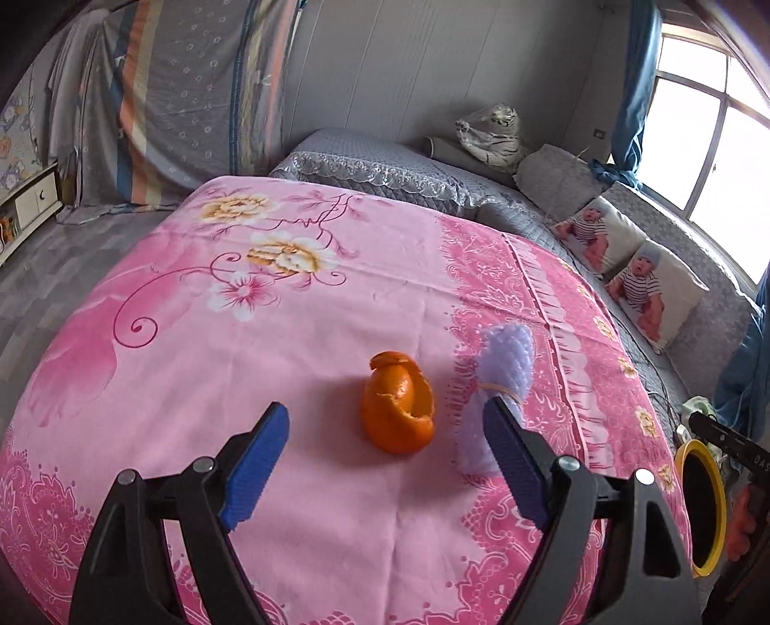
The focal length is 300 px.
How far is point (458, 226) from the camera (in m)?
0.449
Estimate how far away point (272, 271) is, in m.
0.270
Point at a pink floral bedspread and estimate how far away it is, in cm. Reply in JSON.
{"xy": [268, 289], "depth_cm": 25.2}
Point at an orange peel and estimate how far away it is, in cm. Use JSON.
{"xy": [397, 406], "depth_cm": 16.8}
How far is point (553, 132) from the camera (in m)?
1.816
